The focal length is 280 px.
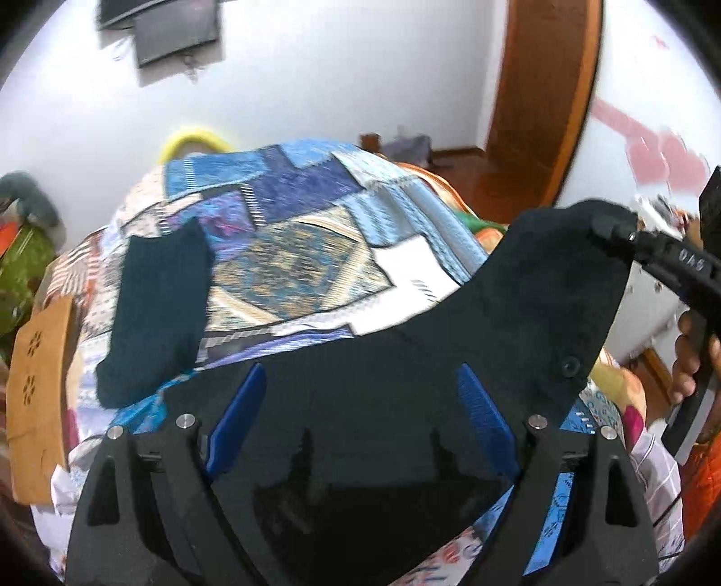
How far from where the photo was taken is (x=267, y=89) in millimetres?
1033

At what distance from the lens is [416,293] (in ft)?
1.098

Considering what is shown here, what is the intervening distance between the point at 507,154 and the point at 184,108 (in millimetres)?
2134

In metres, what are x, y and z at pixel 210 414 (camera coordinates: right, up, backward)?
(-0.046, -0.037, -0.069)

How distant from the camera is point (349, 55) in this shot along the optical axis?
1070mm

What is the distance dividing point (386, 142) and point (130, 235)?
1613mm

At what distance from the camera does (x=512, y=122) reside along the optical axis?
155.8cm

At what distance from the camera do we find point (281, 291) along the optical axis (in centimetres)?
33.5

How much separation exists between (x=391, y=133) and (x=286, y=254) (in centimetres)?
158.3

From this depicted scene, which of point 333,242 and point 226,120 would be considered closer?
point 333,242

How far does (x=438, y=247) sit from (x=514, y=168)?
1.897 meters

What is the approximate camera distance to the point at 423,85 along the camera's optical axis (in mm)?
1393

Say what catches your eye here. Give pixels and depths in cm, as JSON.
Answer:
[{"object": "patchwork quilt", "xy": [293, 203], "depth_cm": 48.9}]

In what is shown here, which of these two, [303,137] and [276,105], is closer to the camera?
[276,105]

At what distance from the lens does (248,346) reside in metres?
0.268

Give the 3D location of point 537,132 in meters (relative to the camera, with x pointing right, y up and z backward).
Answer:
(1.214, 1.091, -1.391)

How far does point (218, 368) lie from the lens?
0.243 meters

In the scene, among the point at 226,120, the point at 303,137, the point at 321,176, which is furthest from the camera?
the point at 303,137
